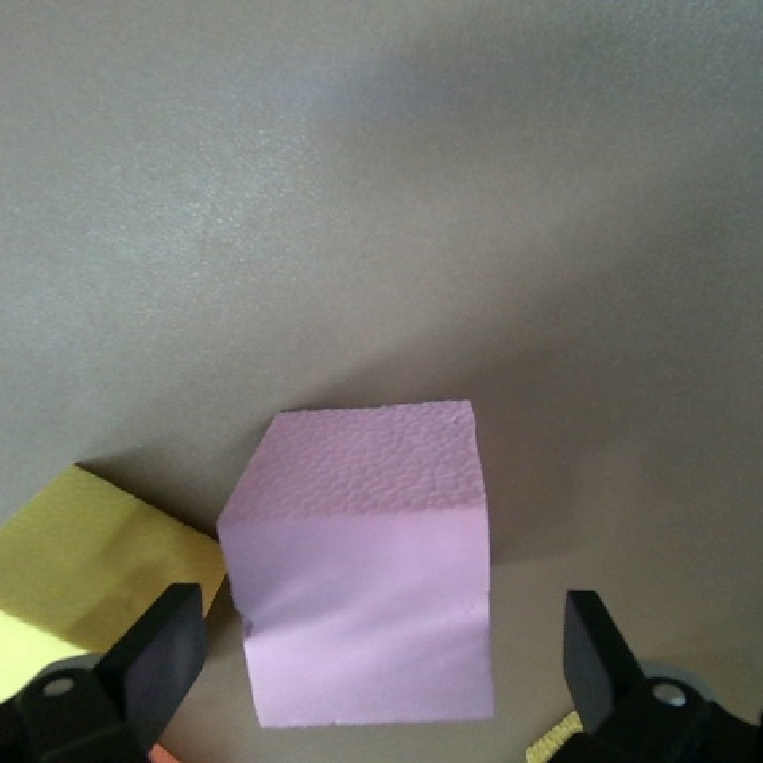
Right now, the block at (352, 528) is 4.4 cm from the gripper tips.
